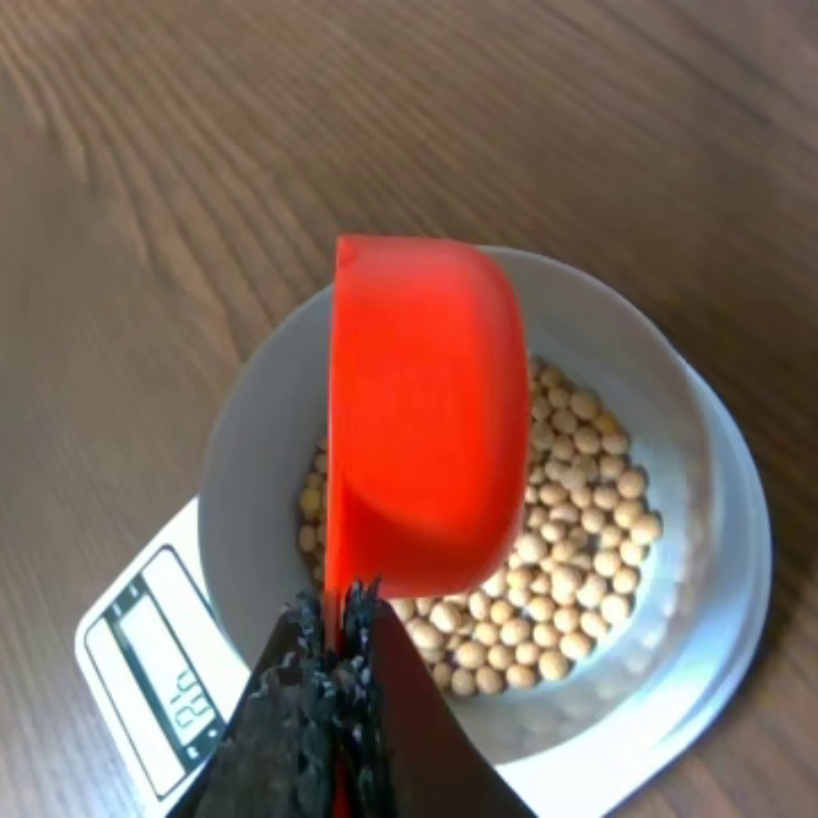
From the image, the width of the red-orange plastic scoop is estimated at 0.03 meters.
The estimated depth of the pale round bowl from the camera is 0.17 meters.
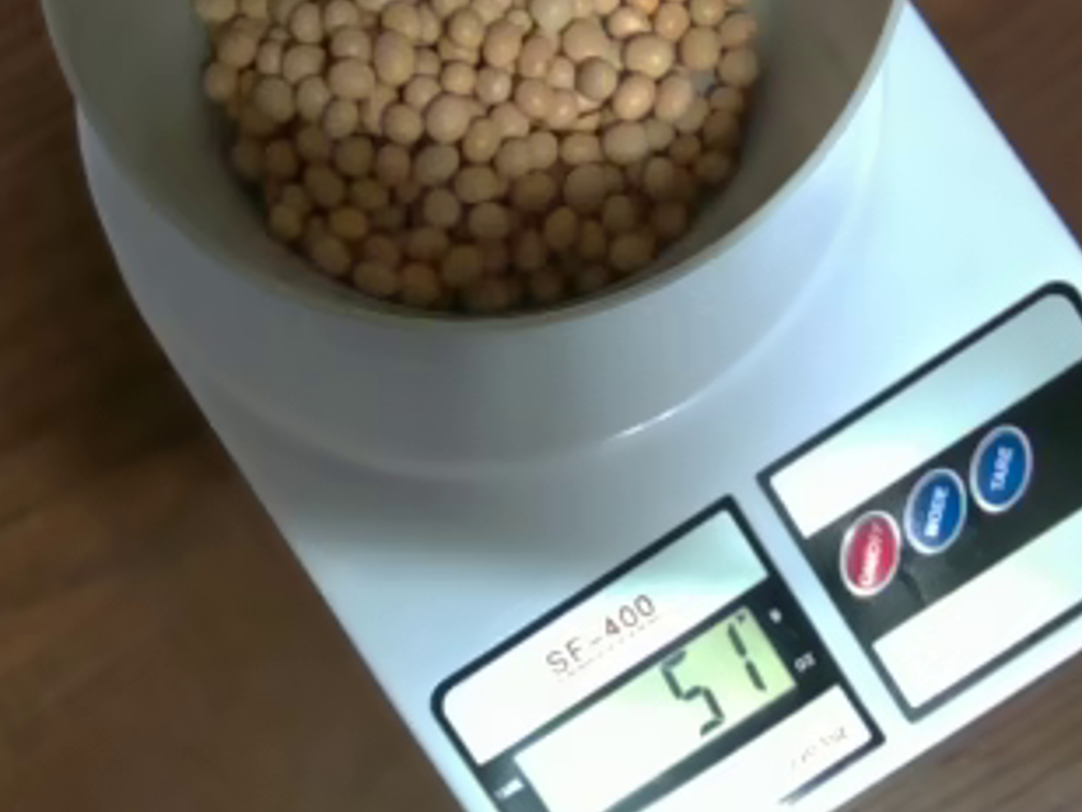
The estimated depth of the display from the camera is 0.21 meters.
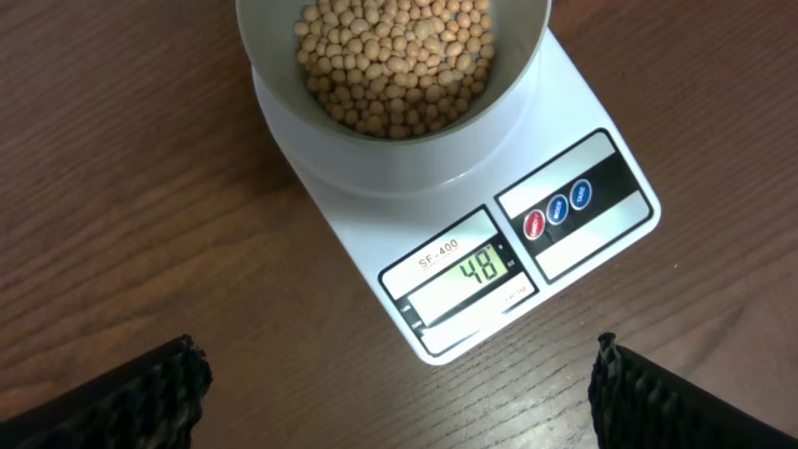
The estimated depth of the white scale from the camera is 0.21 meters.
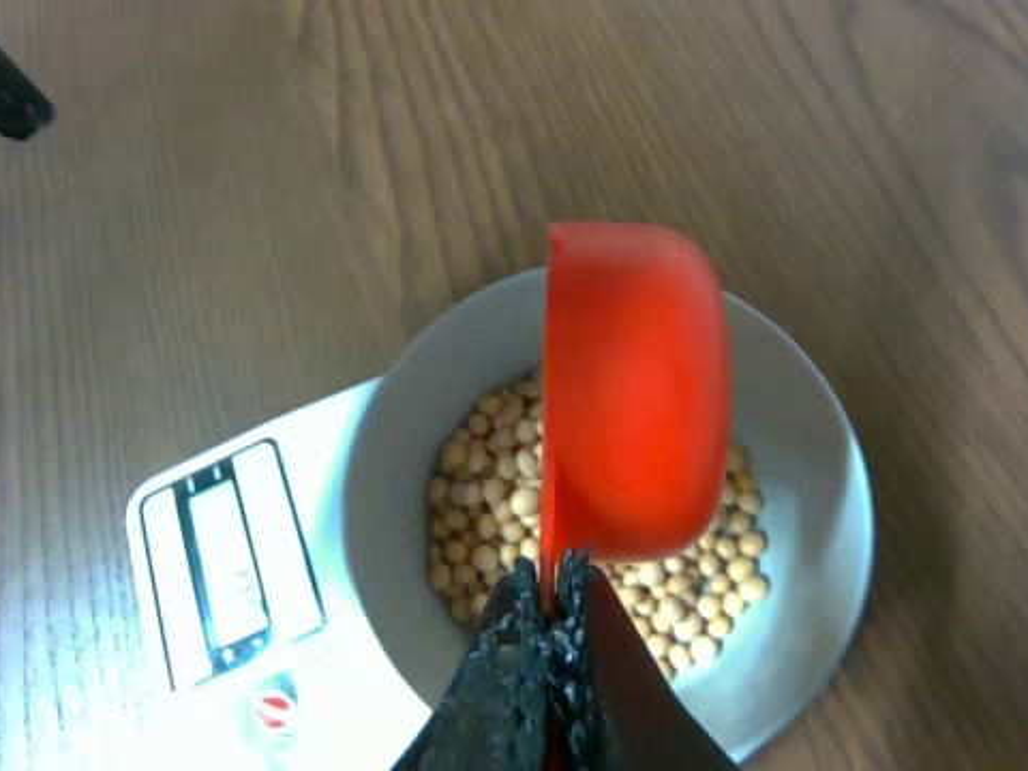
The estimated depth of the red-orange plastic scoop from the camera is 0.11 meters.
